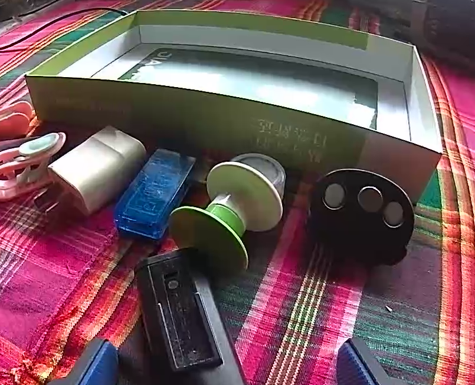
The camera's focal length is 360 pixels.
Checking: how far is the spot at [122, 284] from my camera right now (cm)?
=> 13.4 cm
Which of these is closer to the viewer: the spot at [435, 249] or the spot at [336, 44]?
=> the spot at [435, 249]
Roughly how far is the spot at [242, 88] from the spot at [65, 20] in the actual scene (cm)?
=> 34.8 cm
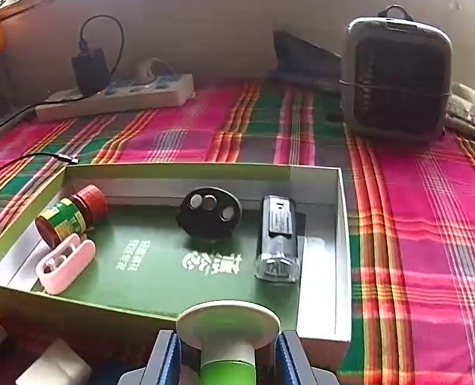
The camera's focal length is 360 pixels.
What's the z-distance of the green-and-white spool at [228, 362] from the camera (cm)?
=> 9.7 cm
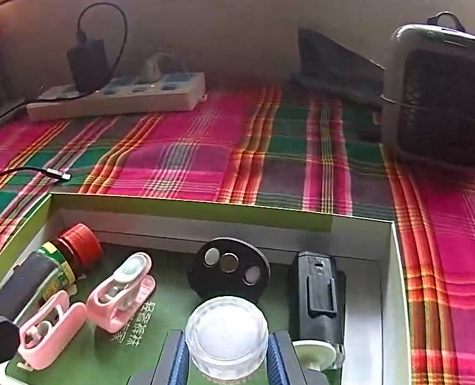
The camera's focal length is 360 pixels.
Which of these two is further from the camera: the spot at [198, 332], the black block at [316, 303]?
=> the black block at [316, 303]
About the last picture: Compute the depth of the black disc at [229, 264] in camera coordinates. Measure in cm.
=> 19.6 cm
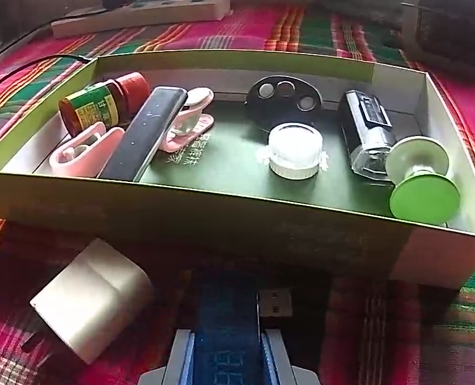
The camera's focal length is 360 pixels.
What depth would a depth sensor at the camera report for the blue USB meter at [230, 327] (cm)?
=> 11.5 cm
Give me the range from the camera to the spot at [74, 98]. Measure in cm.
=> 20.4 cm
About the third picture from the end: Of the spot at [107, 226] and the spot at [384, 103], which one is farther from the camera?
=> the spot at [384, 103]
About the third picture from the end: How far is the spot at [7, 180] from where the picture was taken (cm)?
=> 38.3 cm
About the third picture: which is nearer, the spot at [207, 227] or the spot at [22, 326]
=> the spot at [22, 326]
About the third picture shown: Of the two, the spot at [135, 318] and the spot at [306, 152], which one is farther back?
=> the spot at [306, 152]
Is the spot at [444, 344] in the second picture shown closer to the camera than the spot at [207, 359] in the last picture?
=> nope
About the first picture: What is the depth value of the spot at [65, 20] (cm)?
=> 42.7 cm
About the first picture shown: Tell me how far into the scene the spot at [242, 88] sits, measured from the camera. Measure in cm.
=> 24.5 cm
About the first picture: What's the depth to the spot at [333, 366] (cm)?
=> 11.2 cm
